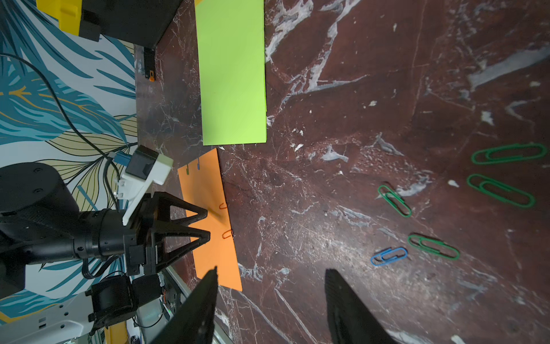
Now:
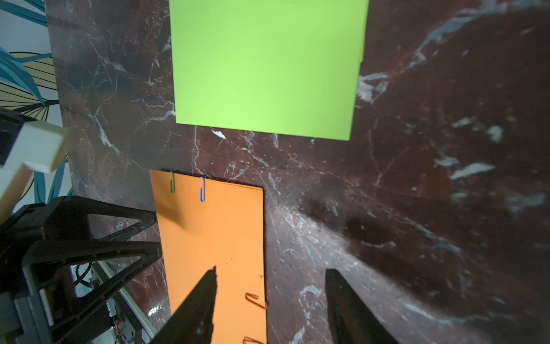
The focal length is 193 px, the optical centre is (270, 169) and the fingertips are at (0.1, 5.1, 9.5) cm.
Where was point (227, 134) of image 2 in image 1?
[225, 147]
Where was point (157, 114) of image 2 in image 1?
[194, 142]
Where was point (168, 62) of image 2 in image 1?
[199, 116]
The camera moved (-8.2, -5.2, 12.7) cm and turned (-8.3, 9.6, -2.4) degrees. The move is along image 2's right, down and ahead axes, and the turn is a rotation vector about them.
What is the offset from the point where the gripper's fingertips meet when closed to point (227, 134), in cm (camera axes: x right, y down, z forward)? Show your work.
Match in image 1: (225, 147)
Lens distortion: small
With the camera's turn undone = (225, 147) rotated by (8.3, -9.6, 2.4) degrees = (189, 113)
Disparity in x = 189 - 227 = -38 px
Pixels from centre = 189 - 270 = -81 px
Depth = (focal length * move right - pixels from centre * move ahead) / disparity = (193 * (-8.2) - (-81) * 12.7) / (-38) = (-1582.6 - (-1028.7)) / (-38) = -553.9 / (-38) = 14.6 cm
Right of the camera ≈ -3.2 cm
Down from the camera ≈ -2.4 cm
Offset = (right, down, depth) - fingertips = (-3.2, -2.4, 14.6) - (0.1, 5.1, 9.5) = (-3.3, -7.5, 5.1) cm
Between the fingers? no
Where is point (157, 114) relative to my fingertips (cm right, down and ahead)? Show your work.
Match in image 1: (194, 142)
Lens distortion: small
With the camera's turn undone = (194, 142) rotated by (8.3, -9.6, 2.4) degrees = (152, 105)
Disparity in y = 105 - 114 = -9 px, too small to triangulate
Estimated depth ≈ 19.5 cm
Right of the camera ≈ -11.3 cm
Down from the camera ≈ -5.1 cm
Offset = (right, down, depth) - fingertips = (-11.3, -5.1, 19.5) - (0.1, 5.1, 9.5) = (-11.4, -10.2, 10.0) cm
Between the fingers? no
